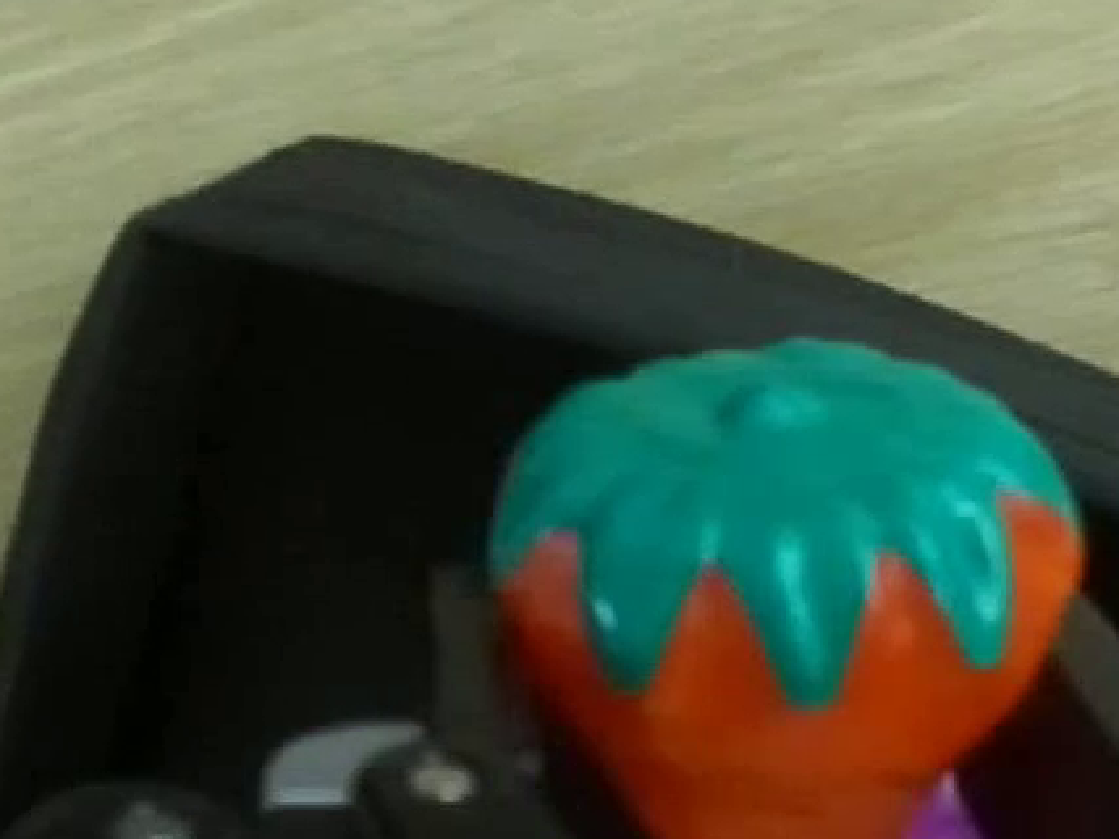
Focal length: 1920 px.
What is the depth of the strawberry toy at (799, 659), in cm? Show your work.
Physical span: about 4.0 cm
Edge pixels: (496, 585), (1013, 711)
Span in the image = sqrt((1013 - 496)^2 + (711 - 585)^2) = 532 px
Distance = focal length * physical span / span in the image = 1920 * 4.0 / 532 = 14.4 cm
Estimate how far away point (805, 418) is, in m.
0.15
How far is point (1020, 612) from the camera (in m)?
0.14
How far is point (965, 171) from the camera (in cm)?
24.6
